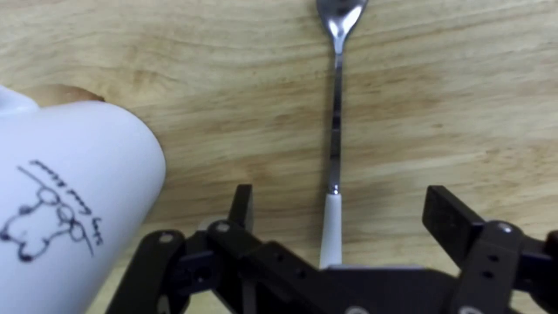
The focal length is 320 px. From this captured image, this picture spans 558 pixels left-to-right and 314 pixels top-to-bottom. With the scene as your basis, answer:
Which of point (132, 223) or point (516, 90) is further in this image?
point (516, 90)

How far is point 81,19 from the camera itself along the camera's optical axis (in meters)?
0.151

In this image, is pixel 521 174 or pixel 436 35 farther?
pixel 521 174

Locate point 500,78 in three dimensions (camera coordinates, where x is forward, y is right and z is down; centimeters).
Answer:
(15.8, 10.8, -3.9)

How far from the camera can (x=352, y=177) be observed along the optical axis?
0.587ft

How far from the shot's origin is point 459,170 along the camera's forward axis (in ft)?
0.579

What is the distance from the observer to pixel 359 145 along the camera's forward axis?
6.77 inches

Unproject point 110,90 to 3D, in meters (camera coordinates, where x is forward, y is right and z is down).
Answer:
(0.163, -0.087, -0.035)

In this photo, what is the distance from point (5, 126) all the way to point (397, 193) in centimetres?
17.7

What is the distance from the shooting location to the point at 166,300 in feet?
0.281

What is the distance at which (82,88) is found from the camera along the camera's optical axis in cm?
16.3

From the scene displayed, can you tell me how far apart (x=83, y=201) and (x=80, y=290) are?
2.6 centimetres

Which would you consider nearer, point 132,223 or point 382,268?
point 382,268

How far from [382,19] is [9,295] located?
16.3 centimetres

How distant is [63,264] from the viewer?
8.6 cm

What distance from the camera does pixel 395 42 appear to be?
0.152 meters

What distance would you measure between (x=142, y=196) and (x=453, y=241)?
0.136 meters

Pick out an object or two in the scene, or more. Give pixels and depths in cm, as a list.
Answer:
- spoon [335, 131]: 16.7 cm
